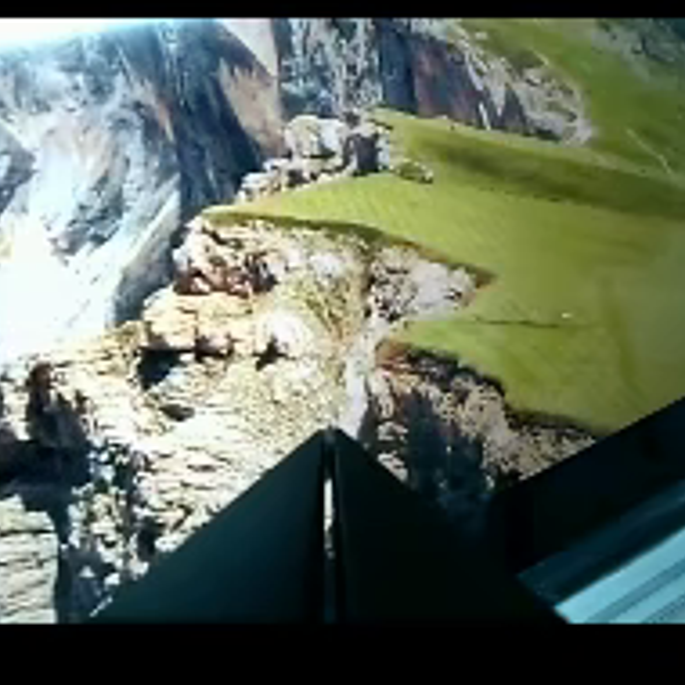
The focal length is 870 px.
> Depth of the spot at pixel (48,63) from the viewer?
Options: 63.1 centimeters | 35.6 centimeters
35.6 centimeters
> In terms of depth, which comes first from the camera: the spot at pixel (326,185) or the spot at pixel (37,261)?
Options: the spot at pixel (326,185) | the spot at pixel (37,261)
the spot at pixel (37,261)
> Looking at this photo, would you say the spot at pixel (466,63) is nearer to the camera than the spot at pixel (135,91)?
Options: Yes | No
No
> I'm trying to figure out if the spot at pixel (16,59) or the spot at pixel (362,131) is closer to the camera. Which?
Options: the spot at pixel (362,131) | the spot at pixel (16,59)
the spot at pixel (16,59)
> What is the distance between the spot at pixel (16,59) and the spot at pixel (135,91), measured point to point?
Options: 2.8 centimeters | 1.6 centimeters | 5.0 centimeters | 8.9 centimeters
5.0 centimeters
> Estimate how far the spot at pixel (362,131) lies from the spot at pixel (37,261) in the physical scene.
Options: 4.9 centimeters | 7.4 centimeters | 16.4 centimeters | 11.0 centimeters
16.4 centimeters
